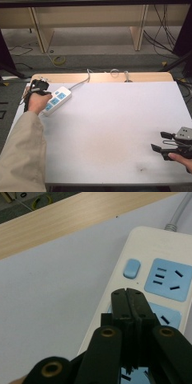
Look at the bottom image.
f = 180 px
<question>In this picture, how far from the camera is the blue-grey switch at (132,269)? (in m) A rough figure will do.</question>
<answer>0.16 m.</answer>
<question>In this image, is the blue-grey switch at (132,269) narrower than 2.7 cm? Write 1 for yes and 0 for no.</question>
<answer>1</answer>
